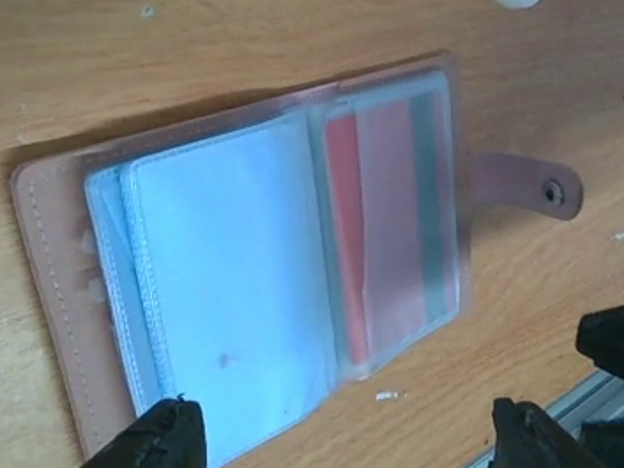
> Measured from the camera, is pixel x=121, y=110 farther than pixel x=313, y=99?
No
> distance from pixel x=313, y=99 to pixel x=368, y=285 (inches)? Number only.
2.6
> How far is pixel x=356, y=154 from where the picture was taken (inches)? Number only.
8.5
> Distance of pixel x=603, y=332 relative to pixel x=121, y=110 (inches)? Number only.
6.5
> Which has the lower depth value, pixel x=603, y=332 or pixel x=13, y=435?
pixel x=13, y=435
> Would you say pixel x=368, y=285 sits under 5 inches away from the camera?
No
